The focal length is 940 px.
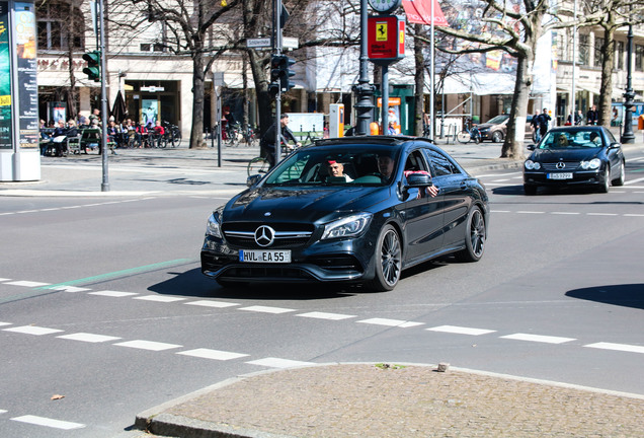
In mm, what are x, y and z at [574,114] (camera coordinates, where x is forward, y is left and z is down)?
(52938, -14229, -5903)

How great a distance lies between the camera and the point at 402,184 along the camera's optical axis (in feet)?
32.7

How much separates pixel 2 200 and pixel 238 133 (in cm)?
3156

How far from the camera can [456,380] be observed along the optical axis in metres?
5.65

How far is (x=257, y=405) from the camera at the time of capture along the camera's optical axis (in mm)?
5172

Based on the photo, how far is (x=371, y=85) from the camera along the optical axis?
917 inches

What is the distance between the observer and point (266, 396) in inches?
210

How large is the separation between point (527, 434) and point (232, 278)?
4.93 metres

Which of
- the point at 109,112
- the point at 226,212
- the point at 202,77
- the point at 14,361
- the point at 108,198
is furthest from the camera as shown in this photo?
the point at 109,112

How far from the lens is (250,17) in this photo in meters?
32.3

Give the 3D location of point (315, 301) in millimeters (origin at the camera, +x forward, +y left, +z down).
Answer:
(9000, 63, 790)

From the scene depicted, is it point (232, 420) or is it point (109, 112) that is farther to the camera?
point (109, 112)

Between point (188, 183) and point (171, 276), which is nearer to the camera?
point (171, 276)

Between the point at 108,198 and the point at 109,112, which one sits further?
the point at 109,112

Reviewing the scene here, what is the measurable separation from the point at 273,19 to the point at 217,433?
20731mm

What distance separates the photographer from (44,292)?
9.77 meters

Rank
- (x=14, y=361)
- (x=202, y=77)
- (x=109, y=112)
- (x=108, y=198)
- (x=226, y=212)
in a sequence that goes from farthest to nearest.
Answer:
(x=109, y=112)
(x=202, y=77)
(x=108, y=198)
(x=226, y=212)
(x=14, y=361)

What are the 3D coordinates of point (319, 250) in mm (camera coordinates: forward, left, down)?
(8797, 24, 299)

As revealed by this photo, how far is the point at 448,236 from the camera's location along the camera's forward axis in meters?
10.8

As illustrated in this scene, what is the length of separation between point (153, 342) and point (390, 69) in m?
48.1

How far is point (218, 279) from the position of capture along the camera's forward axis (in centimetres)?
933

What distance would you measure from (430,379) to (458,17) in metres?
39.7

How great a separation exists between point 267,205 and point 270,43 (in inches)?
565
